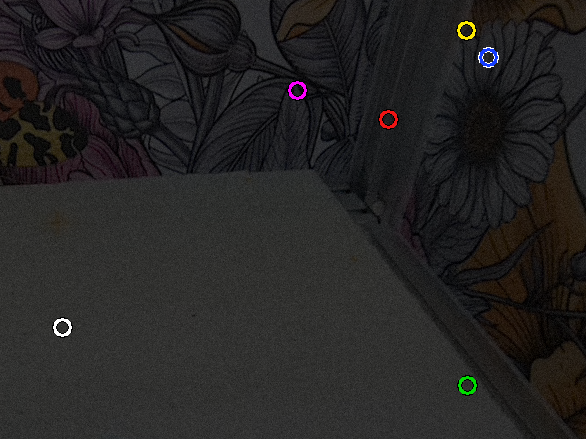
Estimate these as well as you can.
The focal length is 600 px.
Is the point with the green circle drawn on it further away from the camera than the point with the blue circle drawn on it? No.
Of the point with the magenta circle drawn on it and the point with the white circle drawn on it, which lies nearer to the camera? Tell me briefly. It looks like the point with the white circle drawn on it is nearer.
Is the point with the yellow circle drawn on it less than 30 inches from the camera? Yes.
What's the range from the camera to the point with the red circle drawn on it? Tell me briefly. Roughly 20.2 inches.
